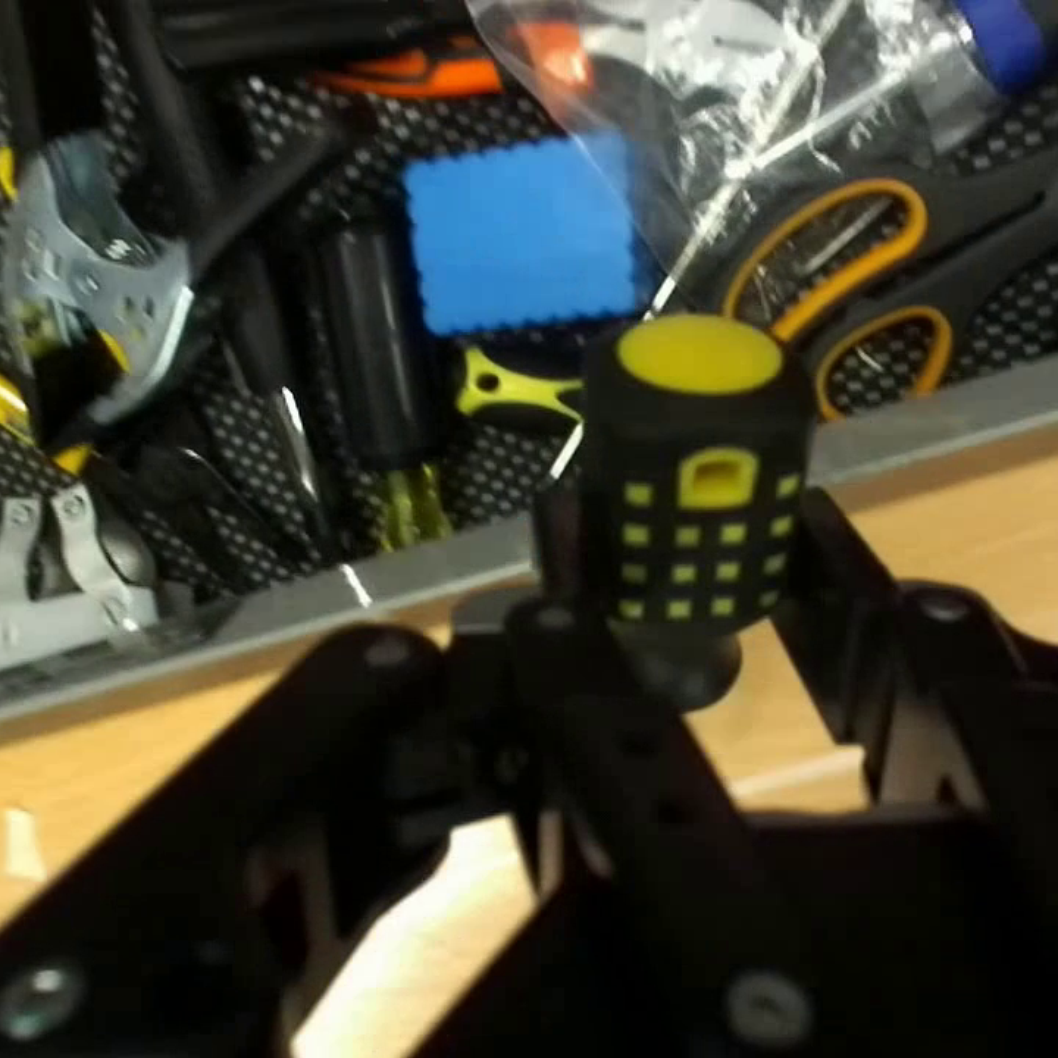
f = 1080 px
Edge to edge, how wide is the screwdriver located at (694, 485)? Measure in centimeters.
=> 2.9 centimeters
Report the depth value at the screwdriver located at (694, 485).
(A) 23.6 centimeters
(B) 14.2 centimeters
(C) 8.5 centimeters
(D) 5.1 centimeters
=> B
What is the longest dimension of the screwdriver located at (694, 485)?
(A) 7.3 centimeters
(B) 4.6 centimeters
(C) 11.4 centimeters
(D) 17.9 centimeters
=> B
